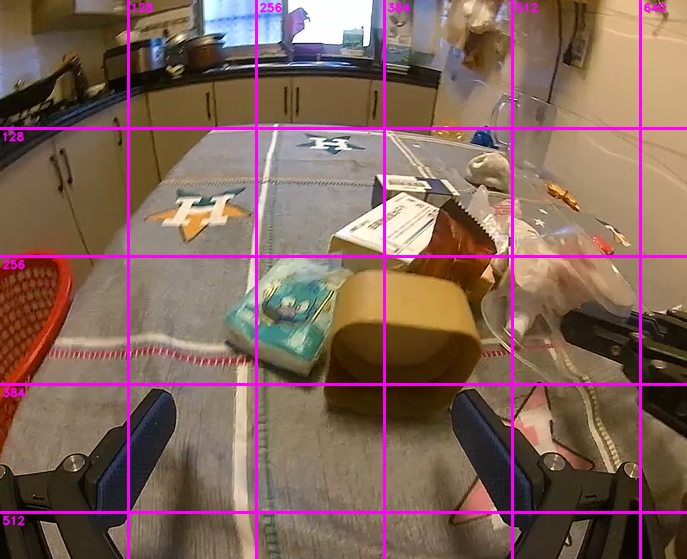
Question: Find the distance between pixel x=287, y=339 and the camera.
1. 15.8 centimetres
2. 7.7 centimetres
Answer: 1

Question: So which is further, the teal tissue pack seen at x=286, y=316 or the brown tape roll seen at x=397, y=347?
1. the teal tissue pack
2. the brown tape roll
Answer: 1

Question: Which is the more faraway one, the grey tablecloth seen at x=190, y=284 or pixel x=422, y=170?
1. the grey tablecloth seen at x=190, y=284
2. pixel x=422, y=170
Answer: 2

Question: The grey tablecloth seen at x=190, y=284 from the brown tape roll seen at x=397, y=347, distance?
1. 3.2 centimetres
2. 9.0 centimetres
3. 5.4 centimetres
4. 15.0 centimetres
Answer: 4

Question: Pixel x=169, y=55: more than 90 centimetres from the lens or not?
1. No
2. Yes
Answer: 2

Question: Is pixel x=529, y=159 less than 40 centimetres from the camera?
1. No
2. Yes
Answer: 1

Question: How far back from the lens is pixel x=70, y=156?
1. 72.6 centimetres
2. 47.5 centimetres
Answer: 1

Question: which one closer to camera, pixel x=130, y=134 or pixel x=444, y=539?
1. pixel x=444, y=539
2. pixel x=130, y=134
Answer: 1

